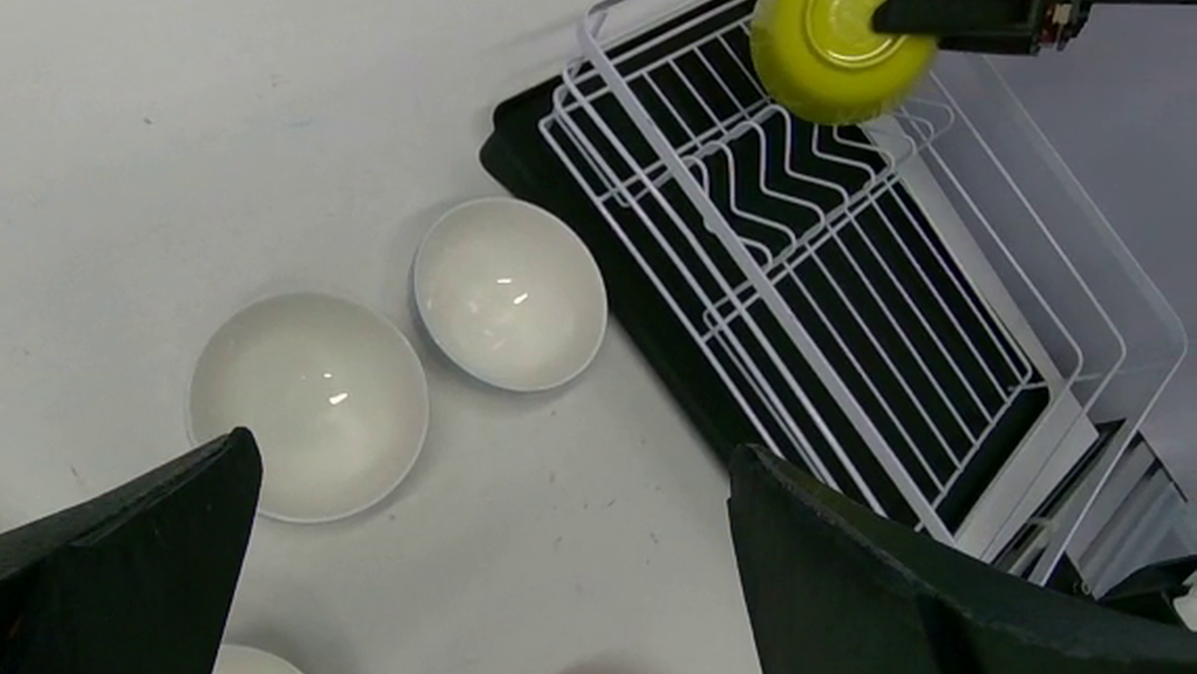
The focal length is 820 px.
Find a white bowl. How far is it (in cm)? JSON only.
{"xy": [511, 294], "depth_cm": 50.6}
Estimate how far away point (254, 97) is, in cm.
50.7
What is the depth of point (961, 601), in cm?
7.7
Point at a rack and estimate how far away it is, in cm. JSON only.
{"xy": [915, 304], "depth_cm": 61.4}
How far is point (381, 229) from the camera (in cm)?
51.5
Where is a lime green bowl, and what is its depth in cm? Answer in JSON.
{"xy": [827, 68], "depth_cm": 46.5}
